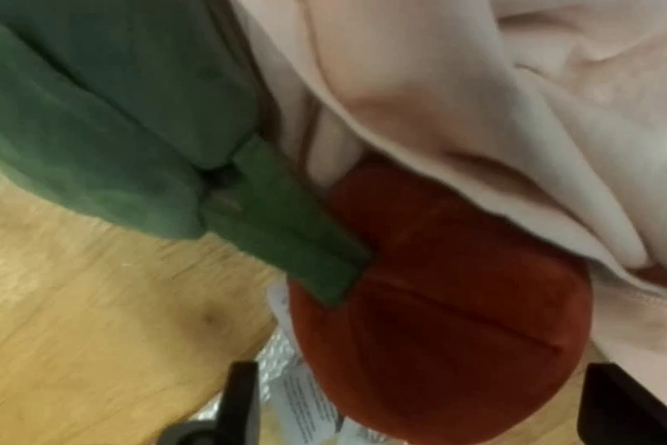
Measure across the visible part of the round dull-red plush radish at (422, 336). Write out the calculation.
Physical size ≈ 6.0 cm
Endpoints: (373, 429), (488, 214)
Size in pixels = √((488 − 373)² + (429 − 214)²) = 244 px
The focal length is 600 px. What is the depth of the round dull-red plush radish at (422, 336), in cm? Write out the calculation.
Distance = focal length × physical size / size in pixels = 600 × 6.0 / 244 = 14.8 cm
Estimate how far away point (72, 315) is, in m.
0.204
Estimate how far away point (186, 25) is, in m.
0.140
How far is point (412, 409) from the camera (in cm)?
14.5
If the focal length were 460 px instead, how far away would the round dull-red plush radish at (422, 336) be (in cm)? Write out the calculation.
Distance = focal length × physical size / size in pixels = 460 × 6.0 / 244 = 11.3 cm
